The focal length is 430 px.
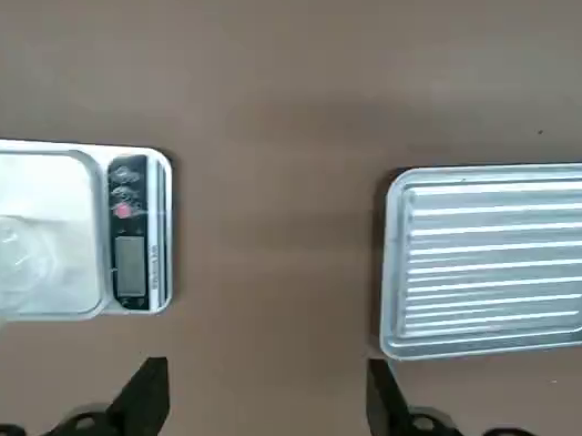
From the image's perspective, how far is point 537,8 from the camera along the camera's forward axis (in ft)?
1.23

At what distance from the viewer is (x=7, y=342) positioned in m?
0.39

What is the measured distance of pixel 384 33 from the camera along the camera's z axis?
0.37 m

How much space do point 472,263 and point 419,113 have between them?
16.0cm

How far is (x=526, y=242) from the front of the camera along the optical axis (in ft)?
1.41

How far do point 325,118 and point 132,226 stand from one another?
19.0 centimetres

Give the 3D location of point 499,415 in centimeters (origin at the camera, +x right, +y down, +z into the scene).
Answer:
(24.2, 22.9, 48.6)

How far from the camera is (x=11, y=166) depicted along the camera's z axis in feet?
1.09

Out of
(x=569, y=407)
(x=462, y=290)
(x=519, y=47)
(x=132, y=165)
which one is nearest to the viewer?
(x=132, y=165)

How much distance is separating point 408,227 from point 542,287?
0.17 m

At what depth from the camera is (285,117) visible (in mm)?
374

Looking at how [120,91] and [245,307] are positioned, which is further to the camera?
[245,307]

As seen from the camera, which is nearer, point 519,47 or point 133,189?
point 133,189

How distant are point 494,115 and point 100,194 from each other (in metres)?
0.35

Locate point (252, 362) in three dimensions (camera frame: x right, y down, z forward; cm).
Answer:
(-3.9, 14.6, 43.1)

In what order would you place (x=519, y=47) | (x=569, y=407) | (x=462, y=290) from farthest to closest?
(x=569, y=407) > (x=462, y=290) > (x=519, y=47)

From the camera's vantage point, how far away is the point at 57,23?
0.34m

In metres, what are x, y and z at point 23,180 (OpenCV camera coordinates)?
(-0.210, -0.029, 0.337)

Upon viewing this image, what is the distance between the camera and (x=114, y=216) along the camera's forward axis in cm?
36.0

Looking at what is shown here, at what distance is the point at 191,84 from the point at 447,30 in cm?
22.3

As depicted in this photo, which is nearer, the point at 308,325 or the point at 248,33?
the point at 248,33

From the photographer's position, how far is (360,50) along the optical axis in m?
0.37

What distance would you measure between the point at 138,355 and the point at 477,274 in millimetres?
348
